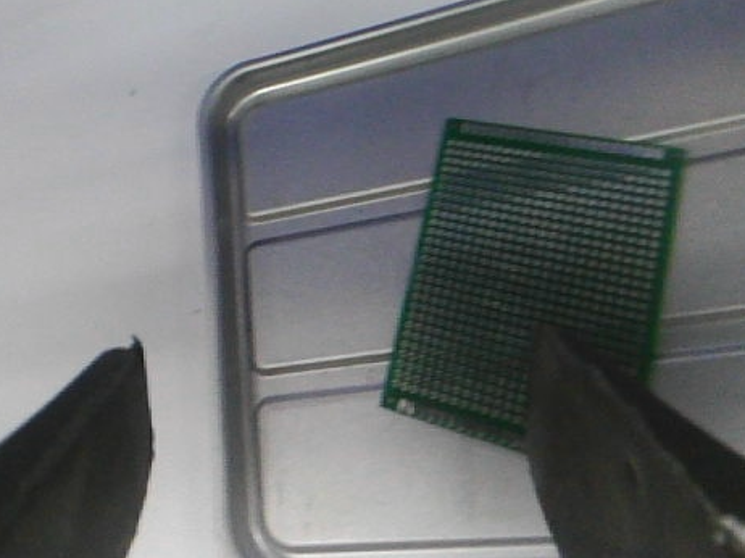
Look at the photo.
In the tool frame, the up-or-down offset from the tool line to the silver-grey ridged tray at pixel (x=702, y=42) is 3.3cm up.
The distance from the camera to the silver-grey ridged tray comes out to 20.1cm.
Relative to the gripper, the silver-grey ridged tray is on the right.
